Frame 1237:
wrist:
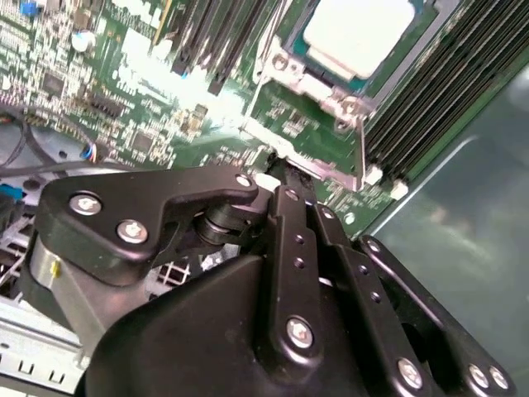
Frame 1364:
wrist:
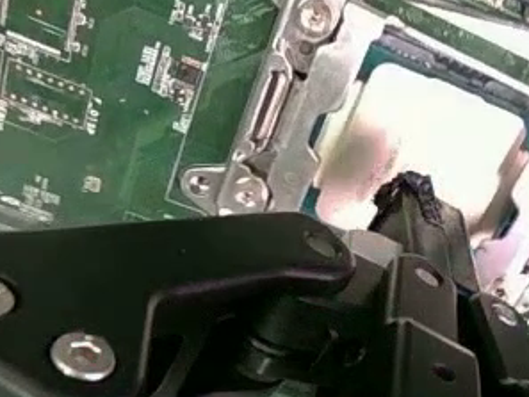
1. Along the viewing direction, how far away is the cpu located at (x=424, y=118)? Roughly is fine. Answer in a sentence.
The z-distance from the camera to the cpu located at (x=424, y=118) is 16 cm.
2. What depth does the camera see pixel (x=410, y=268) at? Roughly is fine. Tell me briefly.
Looking through the camera, pixel (x=410, y=268) is about 12 cm away.
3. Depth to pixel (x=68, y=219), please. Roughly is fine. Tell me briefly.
Pixel (x=68, y=219) lies at roughly 20 cm from the camera.
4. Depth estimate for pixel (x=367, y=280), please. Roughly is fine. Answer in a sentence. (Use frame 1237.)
The estimated depth of pixel (x=367, y=280) from the camera is 9 cm.
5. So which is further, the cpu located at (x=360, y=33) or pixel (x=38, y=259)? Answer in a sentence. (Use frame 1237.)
Comparing how far the cpu located at (x=360, y=33) and pixel (x=38, y=259) are from the camera, the farther is the cpu located at (x=360, y=33).
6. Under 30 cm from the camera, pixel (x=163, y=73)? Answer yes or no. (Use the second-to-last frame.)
Yes.
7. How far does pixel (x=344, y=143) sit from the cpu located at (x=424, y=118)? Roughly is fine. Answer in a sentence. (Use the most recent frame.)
The cpu located at (x=424, y=118) and pixel (x=344, y=143) sit about 2 cm from each other.
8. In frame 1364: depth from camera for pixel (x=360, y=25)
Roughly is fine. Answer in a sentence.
The estimated depth of pixel (x=360, y=25) from the camera is 16 cm.
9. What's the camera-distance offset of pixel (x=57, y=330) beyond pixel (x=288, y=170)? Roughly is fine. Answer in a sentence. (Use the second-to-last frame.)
Compared with pixel (x=288, y=170), pixel (x=57, y=330) is farther from the lens by 3 cm.
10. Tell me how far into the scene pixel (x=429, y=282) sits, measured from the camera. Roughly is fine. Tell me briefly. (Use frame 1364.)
The distance from the camera to pixel (x=429, y=282) is 12 cm.
